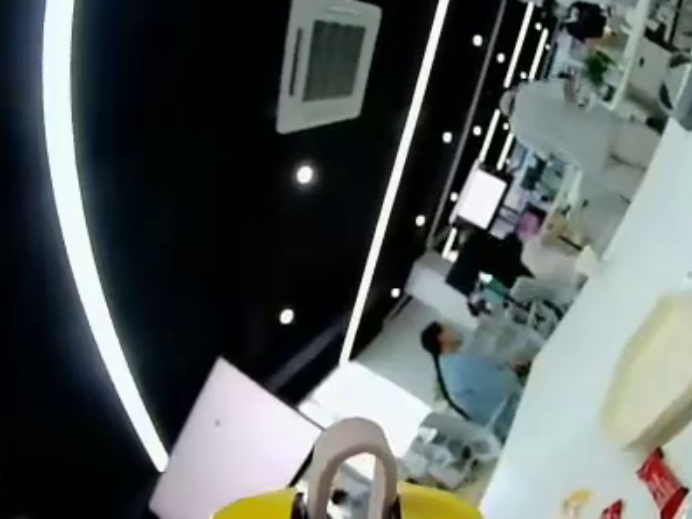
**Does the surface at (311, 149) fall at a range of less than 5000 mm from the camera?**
yes

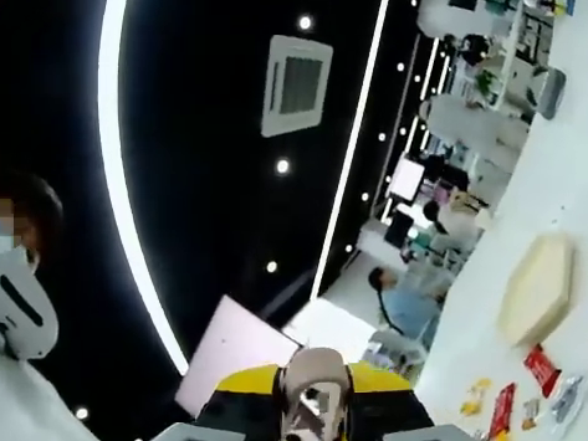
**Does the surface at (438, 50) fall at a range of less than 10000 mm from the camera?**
yes

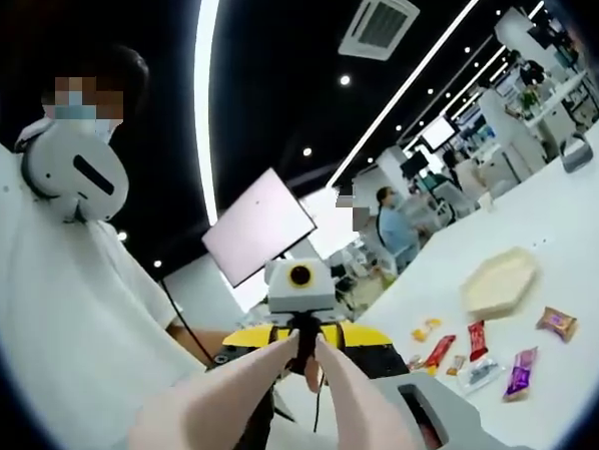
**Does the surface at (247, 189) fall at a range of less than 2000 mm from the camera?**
yes

